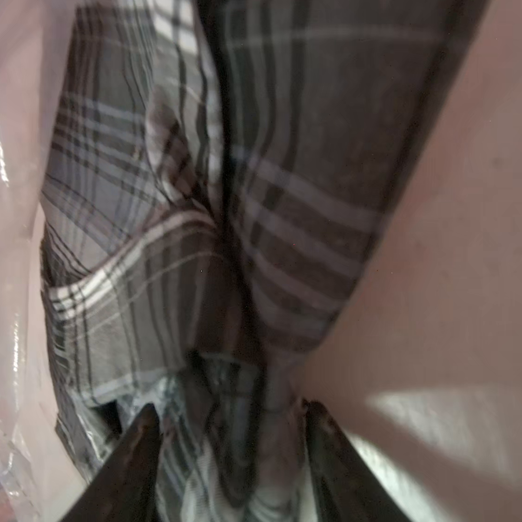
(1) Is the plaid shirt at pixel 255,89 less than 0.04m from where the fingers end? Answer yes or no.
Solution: no
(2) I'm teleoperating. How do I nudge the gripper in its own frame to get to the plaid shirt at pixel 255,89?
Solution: 0.005m right, 0.085m up, 0.022m forward
